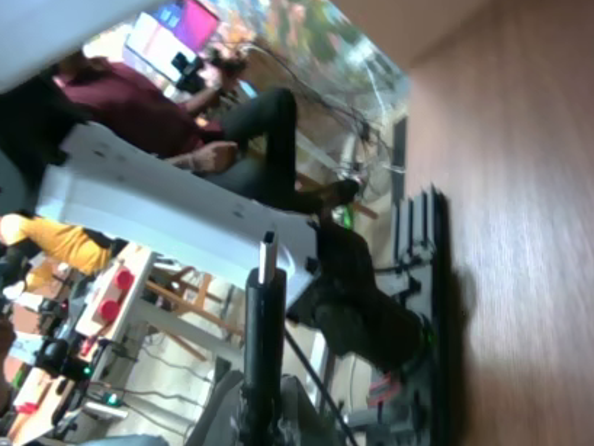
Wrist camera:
[request] Estimate the true distance between point 66,76 and point 222,199. Use metres.
[reply] 1.42m.
[request] does the camera sit more than 0.56m from point 93,176
[reply] No.
[request] Which one is farther, camera-wise: point 222,199 or point 270,374?
[reply] Point 222,199.
[request] What is the depth value of point 66,76, in metres?
[reply] 1.49m.
[request] Which is nearer in depth, point 106,305 or point 211,6?
[reply] Point 106,305.
[request] Looking at this photo, what's the depth of point 371,73, in metres?
[reply] 2.32m.
[request] Point 270,374 and point 106,305: distance, in metres?
[reply] 1.40m.
